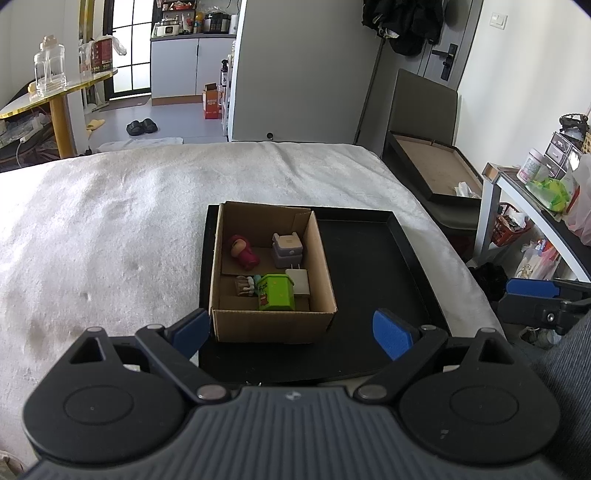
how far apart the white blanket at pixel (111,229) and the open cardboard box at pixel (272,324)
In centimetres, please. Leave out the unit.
41.0
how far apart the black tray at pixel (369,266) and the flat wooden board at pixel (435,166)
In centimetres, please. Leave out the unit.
66.9
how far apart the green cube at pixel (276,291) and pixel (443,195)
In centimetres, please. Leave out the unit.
67.9
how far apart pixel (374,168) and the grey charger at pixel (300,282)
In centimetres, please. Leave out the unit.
56.9
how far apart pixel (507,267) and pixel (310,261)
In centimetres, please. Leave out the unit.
93.0
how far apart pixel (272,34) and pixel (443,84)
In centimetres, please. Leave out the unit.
101.5
